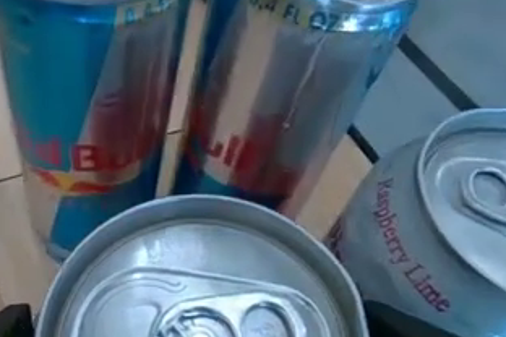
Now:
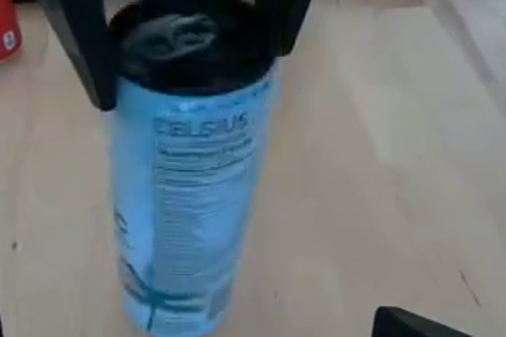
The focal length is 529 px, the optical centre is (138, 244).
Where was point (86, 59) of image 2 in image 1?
moved
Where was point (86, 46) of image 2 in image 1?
moved
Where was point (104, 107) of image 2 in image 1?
moved
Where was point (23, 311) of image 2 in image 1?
out of view
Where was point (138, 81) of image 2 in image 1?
moved
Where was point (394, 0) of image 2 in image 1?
out of view
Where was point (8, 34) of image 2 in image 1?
out of view
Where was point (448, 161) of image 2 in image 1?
out of view
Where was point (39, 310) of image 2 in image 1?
out of view
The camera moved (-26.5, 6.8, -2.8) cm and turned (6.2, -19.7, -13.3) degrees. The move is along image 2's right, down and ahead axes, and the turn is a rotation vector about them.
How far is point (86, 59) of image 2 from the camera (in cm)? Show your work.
Match in image 1: it moved, so can't triangulate
Estimated depth ≈ 14.5 cm
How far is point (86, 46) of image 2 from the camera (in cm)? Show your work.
Match in image 1: it moved, so can't triangulate
Estimated depth ≈ 14.3 cm
